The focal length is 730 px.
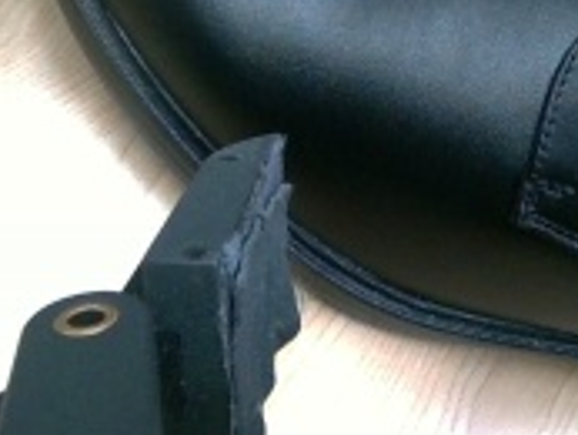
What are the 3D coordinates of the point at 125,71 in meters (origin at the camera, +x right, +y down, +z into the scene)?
(-0.039, -0.036, 0.181)

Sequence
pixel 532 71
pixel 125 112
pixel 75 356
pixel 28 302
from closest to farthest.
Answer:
pixel 75 356
pixel 532 71
pixel 28 302
pixel 125 112

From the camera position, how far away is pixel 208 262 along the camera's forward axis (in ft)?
0.25

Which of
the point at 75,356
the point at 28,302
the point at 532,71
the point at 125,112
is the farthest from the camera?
the point at 125,112

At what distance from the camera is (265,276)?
9.2 cm

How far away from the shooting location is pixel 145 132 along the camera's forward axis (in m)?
0.19

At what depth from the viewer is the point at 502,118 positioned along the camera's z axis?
0.15 metres

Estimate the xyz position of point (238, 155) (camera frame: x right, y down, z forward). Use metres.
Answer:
(-0.007, -0.009, 0.101)

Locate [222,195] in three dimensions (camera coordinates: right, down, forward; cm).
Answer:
(-0.8, -0.3, 9.0)

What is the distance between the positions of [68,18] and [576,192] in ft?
0.42

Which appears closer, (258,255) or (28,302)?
(258,255)

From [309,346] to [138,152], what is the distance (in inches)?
2.65

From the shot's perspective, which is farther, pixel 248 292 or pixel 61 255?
pixel 61 255

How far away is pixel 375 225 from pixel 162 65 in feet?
0.21

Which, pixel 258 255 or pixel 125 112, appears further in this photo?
pixel 125 112

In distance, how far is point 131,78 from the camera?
181 mm

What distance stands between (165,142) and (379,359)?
0.261 ft

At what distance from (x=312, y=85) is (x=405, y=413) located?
90 mm

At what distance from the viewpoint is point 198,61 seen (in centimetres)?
17.0

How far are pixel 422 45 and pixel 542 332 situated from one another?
0.08 metres

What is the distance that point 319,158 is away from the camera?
16.8 centimetres

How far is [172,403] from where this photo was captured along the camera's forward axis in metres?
0.08

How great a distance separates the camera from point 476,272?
0.555ft
